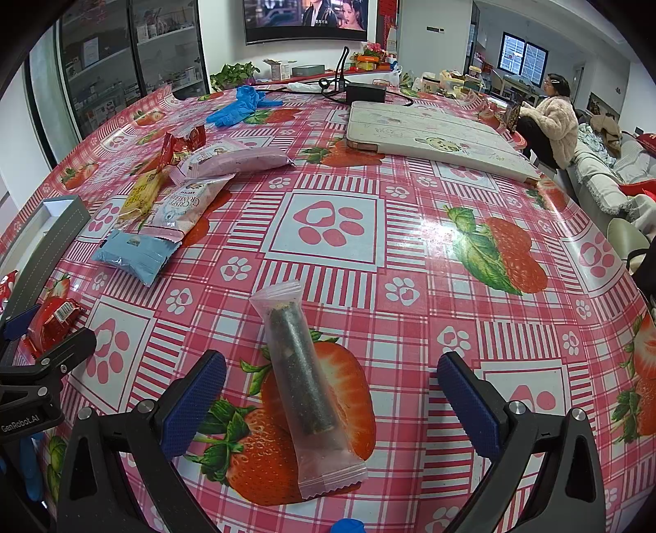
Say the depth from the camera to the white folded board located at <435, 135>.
0.248 m or so.
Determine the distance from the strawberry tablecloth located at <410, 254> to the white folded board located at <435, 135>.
Around 0.200 m.
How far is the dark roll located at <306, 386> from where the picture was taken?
Roughly 0.091 m.
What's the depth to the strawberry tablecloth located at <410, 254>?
Estimated at 0.149 m.
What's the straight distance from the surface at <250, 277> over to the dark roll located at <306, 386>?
About 0.073 m, straight-line.
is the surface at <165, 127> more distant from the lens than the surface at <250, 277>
yes
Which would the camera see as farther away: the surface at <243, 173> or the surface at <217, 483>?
Probably the surface at <243, 173>.
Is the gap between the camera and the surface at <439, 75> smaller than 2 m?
yes
